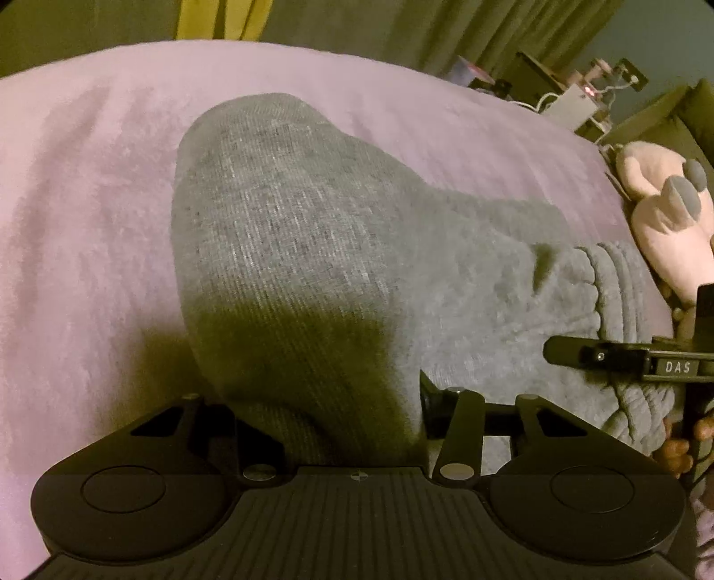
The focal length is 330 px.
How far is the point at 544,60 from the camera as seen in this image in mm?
1152

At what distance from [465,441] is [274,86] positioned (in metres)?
0.315

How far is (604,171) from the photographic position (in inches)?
24.27

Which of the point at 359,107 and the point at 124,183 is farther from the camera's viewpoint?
the point at 359,107

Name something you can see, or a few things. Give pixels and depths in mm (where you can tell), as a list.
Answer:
- ribbed waistband (616, 286)
- white box (576, 107): 948 mm
- pink plush toy (670, 223)
- pink blanket (89, 223): 143 mm

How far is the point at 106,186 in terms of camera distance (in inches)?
6.18

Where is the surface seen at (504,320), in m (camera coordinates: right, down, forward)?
(0.086, 0.011, 0.189)

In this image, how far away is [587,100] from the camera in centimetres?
90.2

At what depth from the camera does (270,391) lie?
80 mm

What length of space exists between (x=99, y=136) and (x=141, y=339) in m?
0.173

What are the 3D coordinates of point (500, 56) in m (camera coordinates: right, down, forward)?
(0.628, -1.109, 1.115)

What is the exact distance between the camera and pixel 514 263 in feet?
0.689

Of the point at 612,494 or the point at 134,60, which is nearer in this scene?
the point at 612,494

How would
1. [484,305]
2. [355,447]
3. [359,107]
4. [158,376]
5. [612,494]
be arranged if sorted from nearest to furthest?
1. [612,494]
2. [355,447]
3. [158,376]
4. [484,305]
5. [359,107]

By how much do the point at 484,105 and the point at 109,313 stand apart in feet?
1.760

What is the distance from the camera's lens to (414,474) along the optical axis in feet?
0.203

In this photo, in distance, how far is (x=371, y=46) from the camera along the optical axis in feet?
3.224

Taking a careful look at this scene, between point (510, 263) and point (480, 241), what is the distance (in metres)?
0.029
